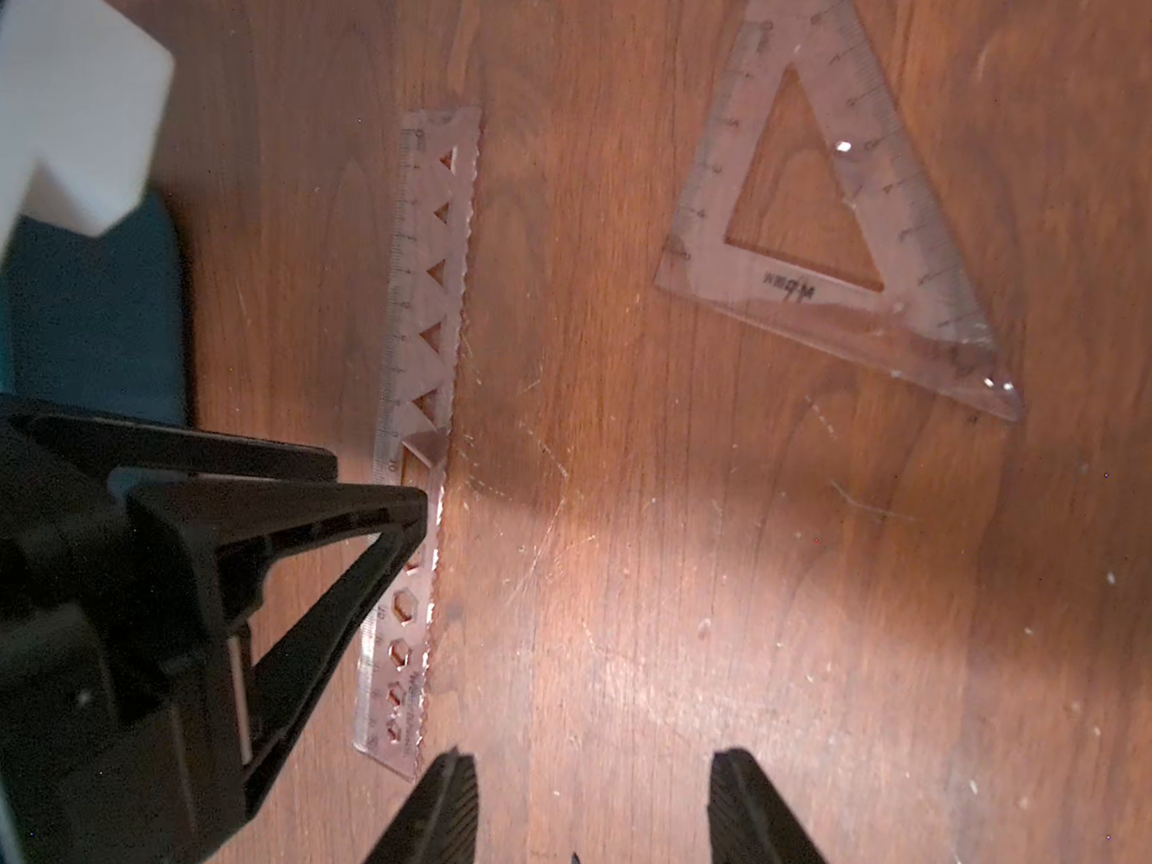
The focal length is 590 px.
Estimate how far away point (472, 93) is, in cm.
17.1
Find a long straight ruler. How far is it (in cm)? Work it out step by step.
Pixel: (441, 132)
Endpoints: (388, 766), (441, 110)
Size in the image = sqrt((441 - 388)^2 + (766 - 110)^2) = 658 px
Actual size ≈ 20.4 cm
Depth = focal length * actual size / size in the image = 590 * 20.4 / 658 = 18.3 cm
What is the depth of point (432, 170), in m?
0.180
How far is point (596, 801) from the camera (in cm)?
17.2
